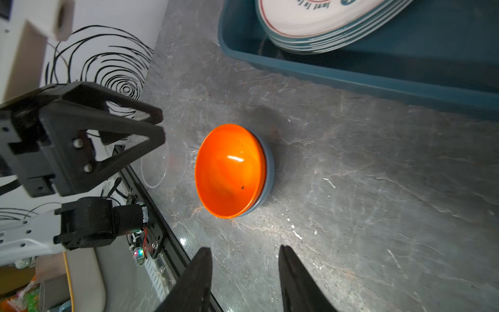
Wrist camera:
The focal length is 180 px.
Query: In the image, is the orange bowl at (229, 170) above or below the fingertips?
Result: above
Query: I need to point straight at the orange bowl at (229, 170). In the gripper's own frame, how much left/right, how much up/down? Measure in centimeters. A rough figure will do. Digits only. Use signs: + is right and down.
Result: [-2, 6]
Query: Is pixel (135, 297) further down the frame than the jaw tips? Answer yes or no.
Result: yes
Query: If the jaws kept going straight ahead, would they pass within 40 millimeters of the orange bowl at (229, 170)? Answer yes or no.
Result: no
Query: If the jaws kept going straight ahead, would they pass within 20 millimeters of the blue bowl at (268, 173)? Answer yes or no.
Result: no
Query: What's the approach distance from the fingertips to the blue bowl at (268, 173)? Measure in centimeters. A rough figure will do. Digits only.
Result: 12
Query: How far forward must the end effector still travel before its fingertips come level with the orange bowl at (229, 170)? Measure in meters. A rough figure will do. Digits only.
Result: 0.17
